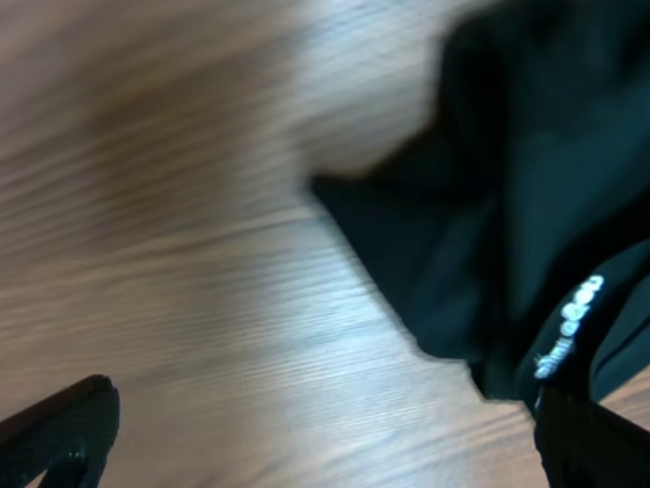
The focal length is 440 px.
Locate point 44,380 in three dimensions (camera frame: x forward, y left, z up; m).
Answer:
(0.229, 0.146, -0.071)

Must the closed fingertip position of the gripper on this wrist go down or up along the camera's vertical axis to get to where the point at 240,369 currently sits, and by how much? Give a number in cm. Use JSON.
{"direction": "down", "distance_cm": 3.4}

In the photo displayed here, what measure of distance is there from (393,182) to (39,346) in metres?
0.191

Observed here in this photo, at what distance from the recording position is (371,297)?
22.5 centimetres

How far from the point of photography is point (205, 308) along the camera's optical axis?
0.218 meters

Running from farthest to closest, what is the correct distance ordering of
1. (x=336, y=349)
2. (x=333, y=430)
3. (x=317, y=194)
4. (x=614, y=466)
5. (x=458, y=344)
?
(x=333, y=430) > (x=336, y=349) > (x=458, y=344) > (x=317, y=194) > (x=614, y=466)

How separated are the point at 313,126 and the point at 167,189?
0.222 ft

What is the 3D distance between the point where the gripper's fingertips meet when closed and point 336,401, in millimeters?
172

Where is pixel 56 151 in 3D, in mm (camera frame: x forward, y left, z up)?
(177, 108, 37)

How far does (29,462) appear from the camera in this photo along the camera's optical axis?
69 mm

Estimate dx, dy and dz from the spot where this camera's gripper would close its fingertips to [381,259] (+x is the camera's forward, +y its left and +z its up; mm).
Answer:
(113, -26, 27)

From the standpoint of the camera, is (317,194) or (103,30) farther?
(317,194)

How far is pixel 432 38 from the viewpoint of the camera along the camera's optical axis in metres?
0.171

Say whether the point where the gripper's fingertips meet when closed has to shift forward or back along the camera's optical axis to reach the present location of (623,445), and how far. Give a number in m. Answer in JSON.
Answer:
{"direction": "back", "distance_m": 0.028}

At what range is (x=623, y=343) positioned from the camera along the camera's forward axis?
188 mm

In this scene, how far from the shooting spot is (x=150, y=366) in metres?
0.232

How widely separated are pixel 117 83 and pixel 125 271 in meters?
0.084

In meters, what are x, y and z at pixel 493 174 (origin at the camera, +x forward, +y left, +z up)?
(0.188, -0.073, 0.030)

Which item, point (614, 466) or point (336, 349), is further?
point (336, 349)

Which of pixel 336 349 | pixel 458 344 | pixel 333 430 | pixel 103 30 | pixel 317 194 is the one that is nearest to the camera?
pixel 103 30

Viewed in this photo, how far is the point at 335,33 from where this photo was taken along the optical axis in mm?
167

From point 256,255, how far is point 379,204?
0.062m

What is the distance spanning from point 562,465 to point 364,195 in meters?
0.132

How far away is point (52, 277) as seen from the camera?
0.663 feet

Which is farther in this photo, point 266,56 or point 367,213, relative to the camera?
point 367,213

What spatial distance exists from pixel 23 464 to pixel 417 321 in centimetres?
17.2

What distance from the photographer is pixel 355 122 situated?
0.183m
